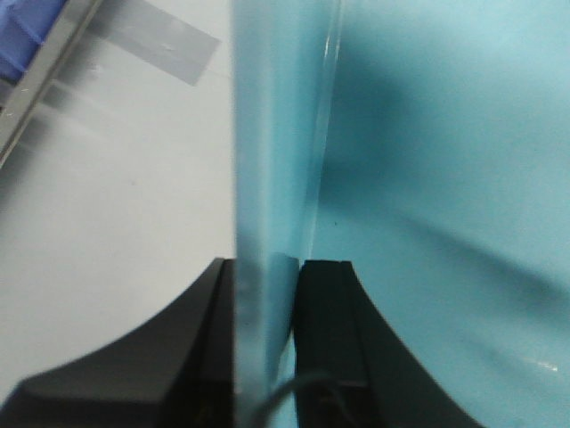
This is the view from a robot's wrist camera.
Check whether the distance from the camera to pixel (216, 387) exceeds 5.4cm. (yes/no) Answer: yes
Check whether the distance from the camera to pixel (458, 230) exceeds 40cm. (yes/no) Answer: no
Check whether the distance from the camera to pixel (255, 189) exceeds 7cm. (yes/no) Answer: yes
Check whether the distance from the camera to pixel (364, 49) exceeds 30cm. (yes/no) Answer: no
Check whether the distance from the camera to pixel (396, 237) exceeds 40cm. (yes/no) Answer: no
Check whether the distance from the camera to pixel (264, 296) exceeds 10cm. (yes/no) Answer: no
